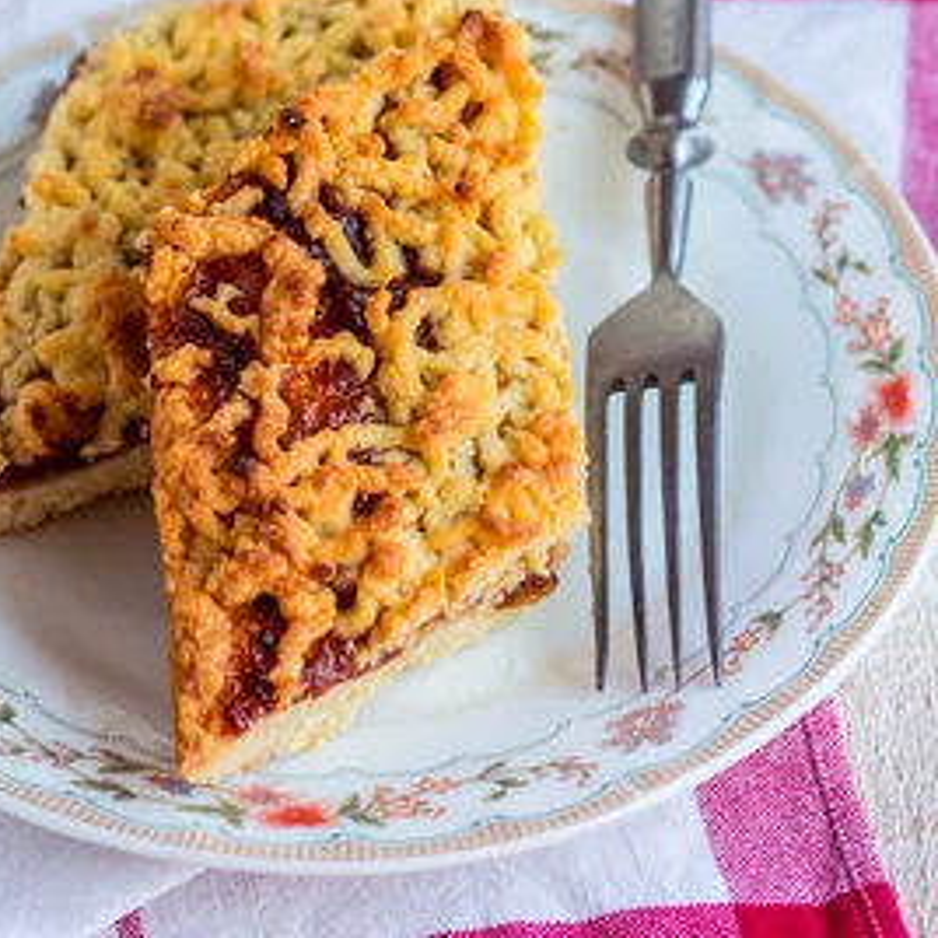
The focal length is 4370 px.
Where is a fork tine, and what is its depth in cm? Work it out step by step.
Location: (708, 509)
Edge pixels: (715, 680), (722, 358)
Apparent span = sqrt((722 - 715)^2 + (680 - 358)^2) = 322 px
Physical span: about 4.7 cm
Distance = focal length * physical span / apparent span = 4370 * 4.7 / 322 = 63.8 cm
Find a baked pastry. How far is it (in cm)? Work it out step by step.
Location: (358, 397)
Edge pixels: (274, 754), (477, 12)
Apparent span = sqrt((477 - 274)^2 + (754 - 12)^2) = 769 px
Physical span: about 11.0 cm
Distance = focal length * physical span / apparent span = 4370 * 11.0 / 769 = 62.5 cm
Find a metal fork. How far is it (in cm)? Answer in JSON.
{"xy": [666, 162], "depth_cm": 69.0}
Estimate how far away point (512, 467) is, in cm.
62.3
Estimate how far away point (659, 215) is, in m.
0.68
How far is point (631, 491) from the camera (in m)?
0.63
